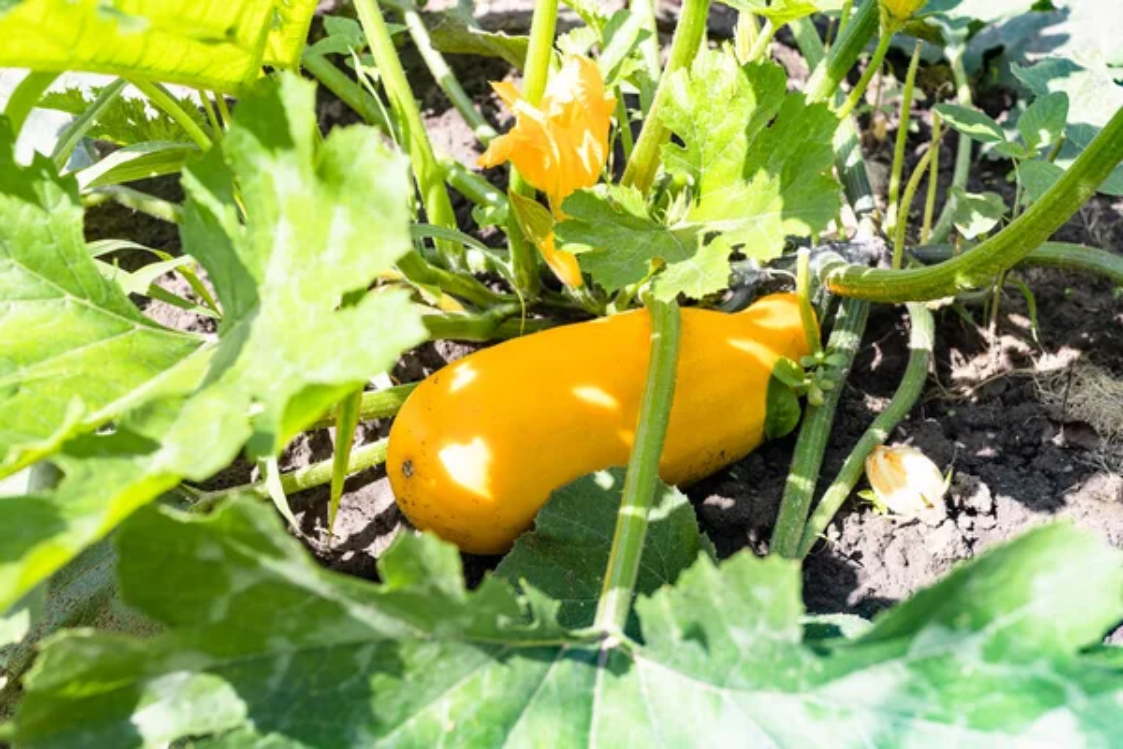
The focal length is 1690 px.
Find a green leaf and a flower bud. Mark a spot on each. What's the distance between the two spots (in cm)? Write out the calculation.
Green leaf: at (590, 545), depth ≈ 84.3 cm
Flower bud: at (904, 480), depth ≈ 89.7 cm
Gap in the image plane ≈ 17.1 cm
Depth gap = 89.7 - 84.3 = 5.4 cm
Straight-line distance = sqrt(gap in the image plane^2 + depth gap^2) = sqrt(17.1^2 + 5.4^2) = 17.9 cm
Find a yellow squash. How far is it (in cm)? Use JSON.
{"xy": [577, 414], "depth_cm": 88.6}
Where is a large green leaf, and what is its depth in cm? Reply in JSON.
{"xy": [719, 182], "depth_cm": 80.6}
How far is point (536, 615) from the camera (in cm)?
69.0
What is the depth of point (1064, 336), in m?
1.011
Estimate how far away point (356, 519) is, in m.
0.952
